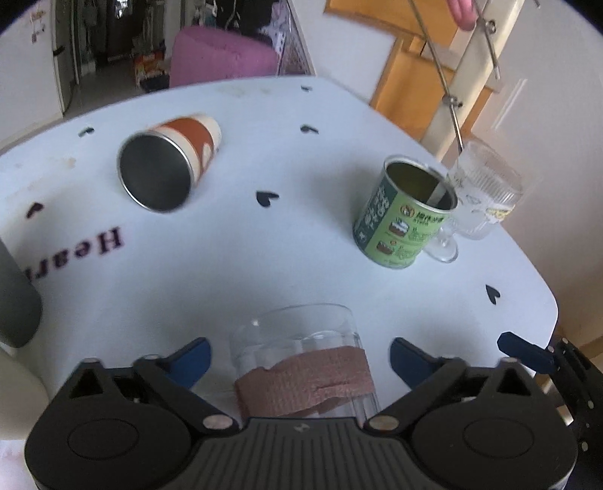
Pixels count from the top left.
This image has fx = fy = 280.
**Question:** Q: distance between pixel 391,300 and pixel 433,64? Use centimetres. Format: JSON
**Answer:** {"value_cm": 53.6}

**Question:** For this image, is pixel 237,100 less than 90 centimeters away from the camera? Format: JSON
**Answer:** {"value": true}

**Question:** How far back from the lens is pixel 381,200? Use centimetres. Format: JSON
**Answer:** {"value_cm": 22.2}

